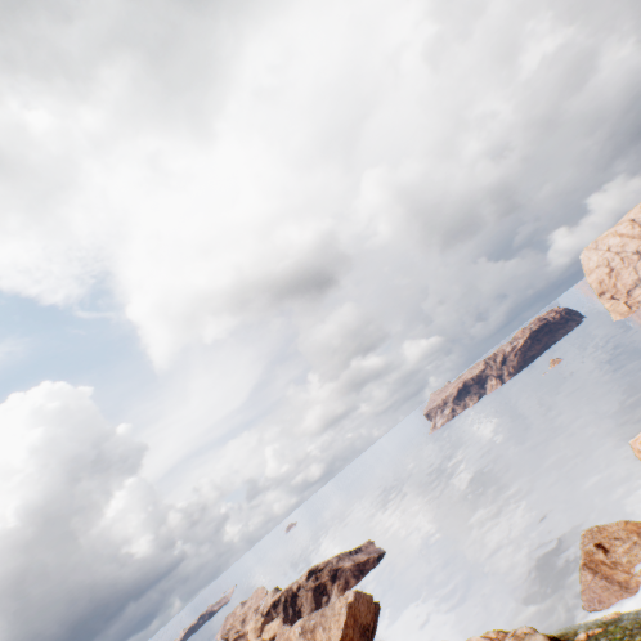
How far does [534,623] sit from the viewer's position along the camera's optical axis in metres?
51.6

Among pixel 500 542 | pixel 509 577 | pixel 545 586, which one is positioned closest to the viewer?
pixel 545 586

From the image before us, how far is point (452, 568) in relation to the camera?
79.1 m

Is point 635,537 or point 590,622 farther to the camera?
point 635,537

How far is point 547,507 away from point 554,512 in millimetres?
3052

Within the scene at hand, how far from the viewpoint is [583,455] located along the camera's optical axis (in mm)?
82989

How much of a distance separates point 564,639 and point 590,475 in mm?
36543

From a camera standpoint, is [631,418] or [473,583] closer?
[473,583]

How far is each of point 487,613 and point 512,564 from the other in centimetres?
978

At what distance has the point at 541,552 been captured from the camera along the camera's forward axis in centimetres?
6381

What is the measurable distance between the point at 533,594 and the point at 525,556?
9.64m

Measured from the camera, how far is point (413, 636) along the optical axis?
67.4 m

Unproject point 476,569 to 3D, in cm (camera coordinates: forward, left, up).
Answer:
(7249, -2673, -4341)

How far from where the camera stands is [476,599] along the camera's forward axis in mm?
64619

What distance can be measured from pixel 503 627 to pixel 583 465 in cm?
3720

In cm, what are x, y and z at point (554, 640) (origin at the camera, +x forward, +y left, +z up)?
(4328, -2373, -3297)

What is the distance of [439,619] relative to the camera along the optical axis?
218 feet

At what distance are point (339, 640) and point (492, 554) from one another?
30340 millimetres

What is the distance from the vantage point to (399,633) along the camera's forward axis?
233 ft

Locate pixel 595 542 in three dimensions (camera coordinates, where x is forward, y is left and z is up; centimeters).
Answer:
(5465, -3489, -2862)

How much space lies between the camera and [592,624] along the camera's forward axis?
1769 inches

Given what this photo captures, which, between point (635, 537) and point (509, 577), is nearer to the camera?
point (635, 537)

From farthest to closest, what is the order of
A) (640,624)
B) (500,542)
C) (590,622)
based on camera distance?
1. (500,542)
2. (590,622)
3. (640,624)
